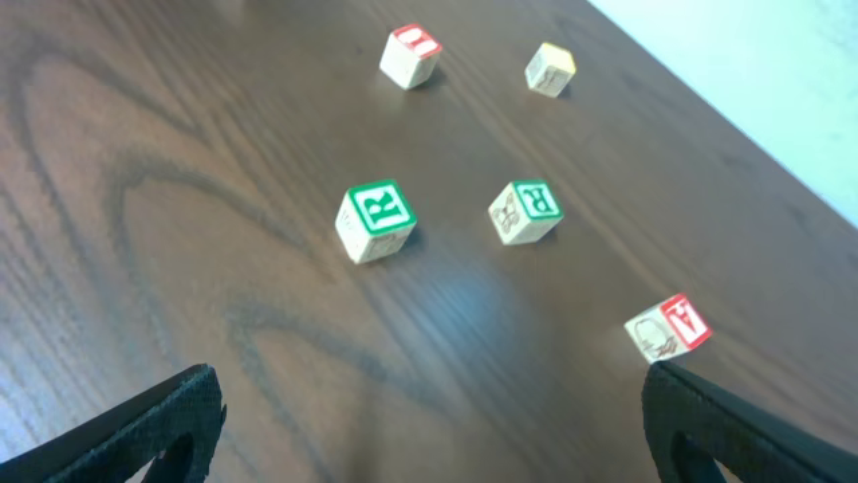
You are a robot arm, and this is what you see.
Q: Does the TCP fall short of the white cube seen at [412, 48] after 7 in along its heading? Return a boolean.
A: True
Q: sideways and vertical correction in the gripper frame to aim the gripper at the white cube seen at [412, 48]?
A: To line the gripper up with the white cube seen at [412, 48] in its own frame, it should move 1.1 cm left and 6.6 cm up.
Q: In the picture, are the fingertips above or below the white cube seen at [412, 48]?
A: In the picture, the fingertips are below the white cube seen at [412, 48].
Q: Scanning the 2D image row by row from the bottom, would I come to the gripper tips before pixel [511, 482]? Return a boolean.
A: False.
